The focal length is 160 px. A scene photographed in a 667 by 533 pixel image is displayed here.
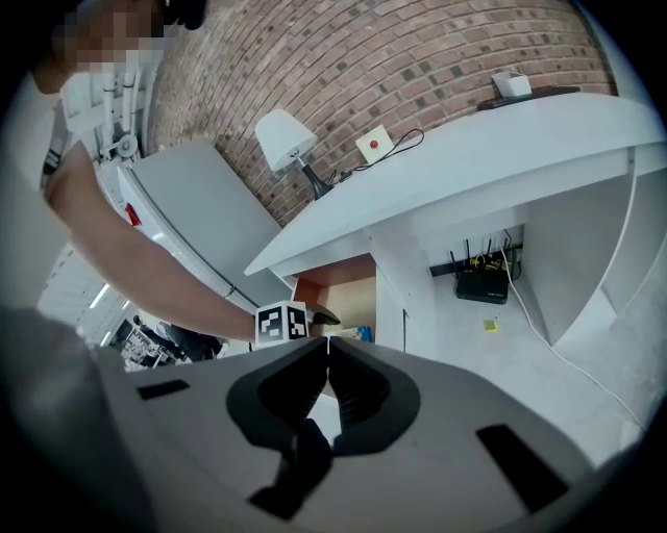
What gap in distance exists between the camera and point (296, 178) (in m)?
0.80

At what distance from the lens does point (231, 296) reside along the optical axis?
2.182ft

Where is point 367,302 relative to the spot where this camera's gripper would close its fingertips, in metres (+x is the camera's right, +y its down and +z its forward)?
(0.102, 0.055, 0.296)

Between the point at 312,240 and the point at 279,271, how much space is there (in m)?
0.26

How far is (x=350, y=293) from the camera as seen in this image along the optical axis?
18.00 inches

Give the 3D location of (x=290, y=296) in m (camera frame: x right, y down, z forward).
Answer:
(-0.248, 0.209, 0.922)

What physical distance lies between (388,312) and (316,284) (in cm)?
29.9

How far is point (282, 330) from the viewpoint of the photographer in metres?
0.20

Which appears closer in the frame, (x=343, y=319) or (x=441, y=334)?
(x=343, y=319)

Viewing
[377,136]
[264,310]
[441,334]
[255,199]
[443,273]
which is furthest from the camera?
[255,199]

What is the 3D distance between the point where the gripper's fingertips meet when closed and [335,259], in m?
0.23

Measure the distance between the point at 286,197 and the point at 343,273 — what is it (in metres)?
0.70

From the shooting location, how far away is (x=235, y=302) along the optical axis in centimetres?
67.3

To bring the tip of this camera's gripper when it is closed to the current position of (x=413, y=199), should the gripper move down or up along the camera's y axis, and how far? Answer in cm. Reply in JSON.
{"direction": "up", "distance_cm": 11.2}

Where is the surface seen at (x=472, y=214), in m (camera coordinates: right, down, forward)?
(0.601, -0.199, 0.523)

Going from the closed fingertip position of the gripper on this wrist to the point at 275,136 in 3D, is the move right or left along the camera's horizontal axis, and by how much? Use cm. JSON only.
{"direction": "left", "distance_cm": 18.2}

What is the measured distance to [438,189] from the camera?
11.9 cm

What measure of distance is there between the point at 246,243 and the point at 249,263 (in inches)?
4.57

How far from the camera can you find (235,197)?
2.571 ft

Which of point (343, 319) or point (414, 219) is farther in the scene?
point (414, 219)

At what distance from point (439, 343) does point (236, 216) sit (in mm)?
1209

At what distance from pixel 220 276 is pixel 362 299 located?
0.65 meters

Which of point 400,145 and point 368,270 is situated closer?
point 368,270

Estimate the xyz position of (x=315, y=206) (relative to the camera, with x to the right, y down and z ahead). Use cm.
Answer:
(-5.1, -17.3, 47.8)

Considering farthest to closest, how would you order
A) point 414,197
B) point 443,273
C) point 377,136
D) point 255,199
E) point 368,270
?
point 255,199 → point 443,273 → point 377,136 → point 368,270 → point 414,197

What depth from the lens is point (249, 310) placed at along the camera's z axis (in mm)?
720

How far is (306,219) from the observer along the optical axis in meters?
0.40
